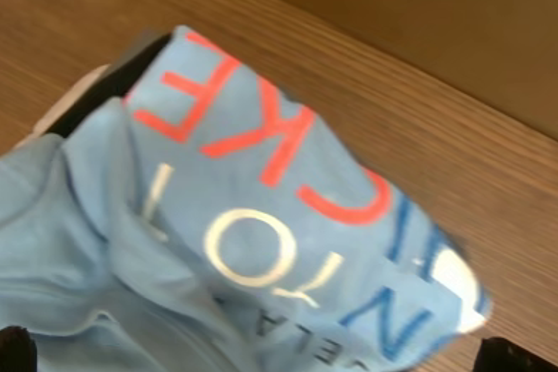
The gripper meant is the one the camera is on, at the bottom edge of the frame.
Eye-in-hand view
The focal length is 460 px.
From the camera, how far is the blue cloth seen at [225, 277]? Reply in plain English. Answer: Depth: 20.0cm.
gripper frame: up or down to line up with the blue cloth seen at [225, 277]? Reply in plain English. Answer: It's down.
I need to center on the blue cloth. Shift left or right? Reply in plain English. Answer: Left!
